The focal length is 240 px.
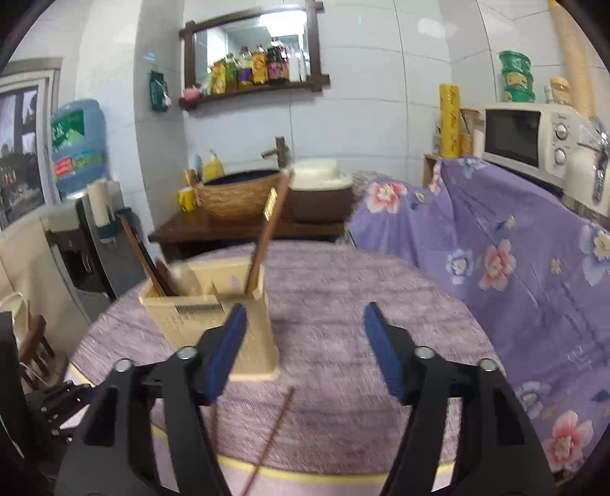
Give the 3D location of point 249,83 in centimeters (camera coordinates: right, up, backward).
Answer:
(-26.3, 76.5, -88.5)

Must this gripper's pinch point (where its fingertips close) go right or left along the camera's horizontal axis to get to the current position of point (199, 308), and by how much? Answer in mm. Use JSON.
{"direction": "left", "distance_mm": 108}

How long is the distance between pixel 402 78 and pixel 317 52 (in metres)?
0.45

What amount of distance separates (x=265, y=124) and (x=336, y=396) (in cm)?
116.0

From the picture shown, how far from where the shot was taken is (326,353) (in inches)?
12.60

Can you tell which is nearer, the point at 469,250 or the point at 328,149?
the point at 469,250

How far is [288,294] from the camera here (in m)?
0.45

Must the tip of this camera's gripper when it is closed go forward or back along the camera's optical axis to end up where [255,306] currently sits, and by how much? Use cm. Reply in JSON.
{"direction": "forward", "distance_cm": 9.1}

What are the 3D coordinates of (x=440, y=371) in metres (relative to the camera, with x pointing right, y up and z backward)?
(0.047, -0.043, -0.063)

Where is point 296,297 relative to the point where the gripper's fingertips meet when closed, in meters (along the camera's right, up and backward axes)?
(-0.018, -0.061, -0.315)

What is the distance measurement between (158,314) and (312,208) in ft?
1.94

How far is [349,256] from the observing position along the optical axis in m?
0.56

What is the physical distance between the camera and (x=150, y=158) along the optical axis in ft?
2.69

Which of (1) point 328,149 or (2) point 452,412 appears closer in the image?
(2) point 452,412

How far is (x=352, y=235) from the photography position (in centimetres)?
77.0

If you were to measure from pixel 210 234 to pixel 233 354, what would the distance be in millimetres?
787

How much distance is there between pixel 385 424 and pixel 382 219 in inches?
24.45

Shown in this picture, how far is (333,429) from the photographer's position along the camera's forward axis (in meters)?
0.21

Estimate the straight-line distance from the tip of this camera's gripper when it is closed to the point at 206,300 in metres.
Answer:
0.13

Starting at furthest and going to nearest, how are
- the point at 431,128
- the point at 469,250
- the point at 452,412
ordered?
1. the point at 431,128
2. the point at 469,250
3. the point at 452,412

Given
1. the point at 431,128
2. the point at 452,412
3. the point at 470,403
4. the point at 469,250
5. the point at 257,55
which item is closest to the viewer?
the point at 470,403

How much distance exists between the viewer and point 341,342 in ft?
1.10

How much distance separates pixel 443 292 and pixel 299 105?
1037 millimetres

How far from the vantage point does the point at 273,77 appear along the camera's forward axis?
2.755 ft

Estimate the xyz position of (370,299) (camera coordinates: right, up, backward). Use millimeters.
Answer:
(120, -99, -418)

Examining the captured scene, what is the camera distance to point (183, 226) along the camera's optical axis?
2.881ft

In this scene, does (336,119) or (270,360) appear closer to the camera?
(270,360)
